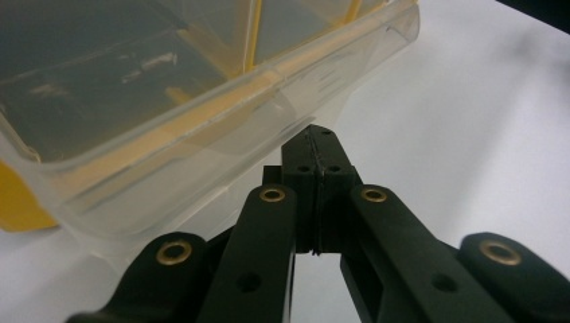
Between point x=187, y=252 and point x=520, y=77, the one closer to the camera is point x=187, y=252.
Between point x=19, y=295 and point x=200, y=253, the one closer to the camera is point x=200, y=253.
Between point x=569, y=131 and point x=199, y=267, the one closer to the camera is point x=199, y=267.
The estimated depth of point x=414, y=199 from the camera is 189 millimeters.
